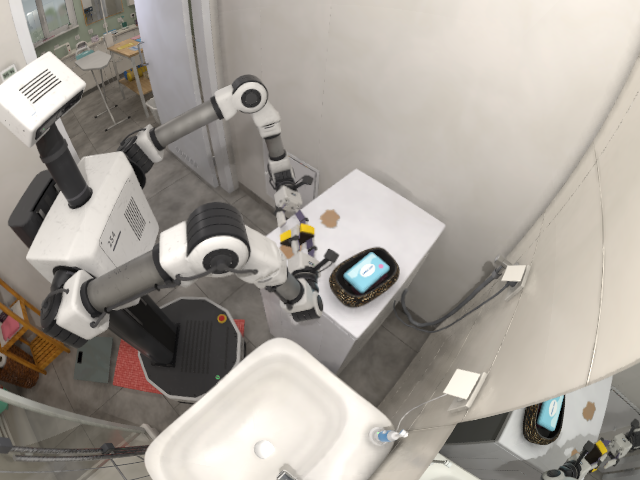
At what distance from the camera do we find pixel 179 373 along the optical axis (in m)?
1.23

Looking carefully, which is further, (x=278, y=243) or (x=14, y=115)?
(x=278, y=243)

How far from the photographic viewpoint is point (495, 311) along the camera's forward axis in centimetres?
74.0

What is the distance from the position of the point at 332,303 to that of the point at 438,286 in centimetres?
78.9

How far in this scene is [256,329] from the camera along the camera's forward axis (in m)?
1.67

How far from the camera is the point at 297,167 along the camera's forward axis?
1.64 metres

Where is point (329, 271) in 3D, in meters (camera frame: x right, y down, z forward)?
(0.030, 0.101, 0.955)

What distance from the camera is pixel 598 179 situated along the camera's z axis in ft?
1.47

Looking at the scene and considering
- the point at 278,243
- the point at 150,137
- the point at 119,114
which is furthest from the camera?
the point at 119,114

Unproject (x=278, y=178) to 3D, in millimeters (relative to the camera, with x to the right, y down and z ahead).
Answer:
(-134, -199, 951)

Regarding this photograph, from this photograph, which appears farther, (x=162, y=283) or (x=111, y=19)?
(x=111, y=19)

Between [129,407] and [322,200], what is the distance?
1.56m

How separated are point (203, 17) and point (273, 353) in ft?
5.42

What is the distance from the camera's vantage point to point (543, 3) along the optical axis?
1.484ft

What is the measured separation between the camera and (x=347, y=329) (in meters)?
0.84

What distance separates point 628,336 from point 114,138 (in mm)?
3963

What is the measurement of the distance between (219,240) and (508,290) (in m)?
0.73

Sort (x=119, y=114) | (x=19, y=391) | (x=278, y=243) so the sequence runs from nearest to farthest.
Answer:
1. (x=278, y=243)
2. (x=19, y=391)
3. (x=119, y=114)

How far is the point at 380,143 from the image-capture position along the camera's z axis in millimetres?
1173

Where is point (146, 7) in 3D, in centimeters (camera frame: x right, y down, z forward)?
(-120.8, -161.9, 139.4)

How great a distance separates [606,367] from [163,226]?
240.6cm

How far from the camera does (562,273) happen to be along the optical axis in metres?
0.44

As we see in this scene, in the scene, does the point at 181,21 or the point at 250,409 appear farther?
the point at 181,21
